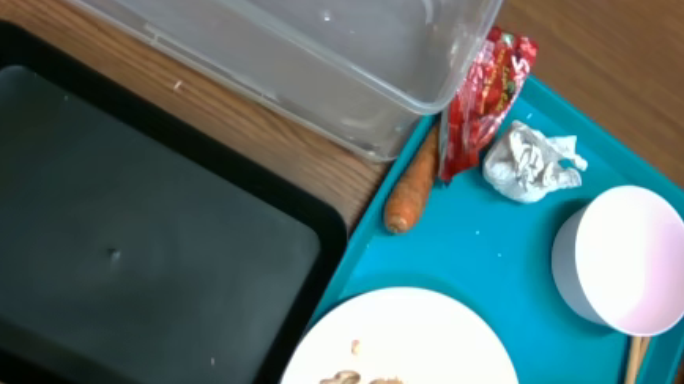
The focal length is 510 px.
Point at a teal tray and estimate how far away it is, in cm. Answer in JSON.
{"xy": [470, 255], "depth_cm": 41.4}
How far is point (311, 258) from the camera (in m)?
0.377
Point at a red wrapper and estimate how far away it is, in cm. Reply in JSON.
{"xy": [484, 98], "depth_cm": 40.7}
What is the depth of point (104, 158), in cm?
34.7
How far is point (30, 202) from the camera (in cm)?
33.2
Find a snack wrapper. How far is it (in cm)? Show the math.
Pixel: (527, 173)
Edge pixels: (487, 153), (580, 177)
Span in pixels = √((580 - 487)² + (177 - 153)²) = 96 px
True span ≈ 7.6 cm
Distance from the camera = focal length · true span / span in pixels = 510 · 7.6 / 96 = 40.4 cm
